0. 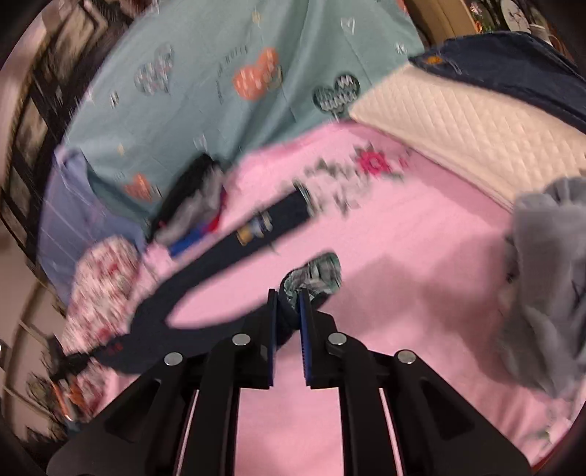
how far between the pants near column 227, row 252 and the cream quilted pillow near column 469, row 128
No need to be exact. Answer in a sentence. The real-world distance between the pants near column 227, row 252 and the cream quilted pillow near column 469, row 128 is approximately 49cm.
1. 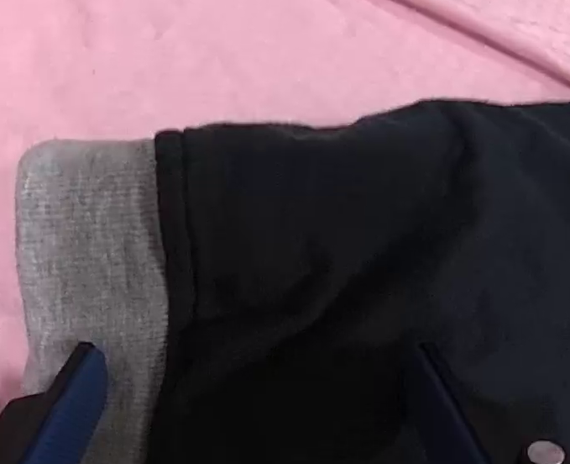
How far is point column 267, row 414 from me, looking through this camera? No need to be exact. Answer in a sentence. The depth at point column 267, row 414 is 11cm.
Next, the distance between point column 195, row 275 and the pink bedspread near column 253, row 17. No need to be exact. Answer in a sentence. The distance of point column 195, row 275 from the pink bedspread near column 253, row 17 is about 13cm.
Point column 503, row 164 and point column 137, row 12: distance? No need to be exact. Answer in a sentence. Going straight from point column 503, row 164 to point column 137, row 12 covers 16cm.
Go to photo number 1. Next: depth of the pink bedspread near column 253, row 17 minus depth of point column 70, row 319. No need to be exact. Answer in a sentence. With point column 70, row 319 set to zero depth, the pink bedspread near column 253, row 17 sits at 9cm.
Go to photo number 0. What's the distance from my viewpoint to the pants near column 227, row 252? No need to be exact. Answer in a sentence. The camera sees the pants near column 227, row 252 at a depth of 47cm.
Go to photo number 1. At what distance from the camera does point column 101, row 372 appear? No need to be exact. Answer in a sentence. The camera is separated from point column 101, row 372 by 11cm.
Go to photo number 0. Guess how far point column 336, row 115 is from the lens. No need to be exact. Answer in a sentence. Point column 336, row 115 has a depth from the camera of 53cm.
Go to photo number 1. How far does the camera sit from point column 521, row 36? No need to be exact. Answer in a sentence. In camera coordinates, point column 521, row 36 has a depth of 20cm.
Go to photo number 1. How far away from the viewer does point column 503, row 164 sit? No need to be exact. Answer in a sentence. The estimated depth of point column 503, row 164 from the camera is 13cm.
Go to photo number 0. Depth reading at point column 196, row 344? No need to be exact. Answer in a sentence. As far as I can tell, point column 196, row 344 is 36cm from the camera.
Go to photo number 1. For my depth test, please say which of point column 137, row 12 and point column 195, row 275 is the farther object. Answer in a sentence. Between point column 195, row 275 and point column 137, row 12, the one that lies farther from the camera is point column 137, row 12.
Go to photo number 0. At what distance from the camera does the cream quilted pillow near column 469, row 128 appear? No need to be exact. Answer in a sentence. As far as I can tell, the cream quilted pillow near column 469, row 128 is 21cm from the camera.
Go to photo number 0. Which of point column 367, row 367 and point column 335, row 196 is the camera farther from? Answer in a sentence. Of point column 367, row 367 and point column 335, row 196, the more distant from the viewpoint is point column 335, row 196.
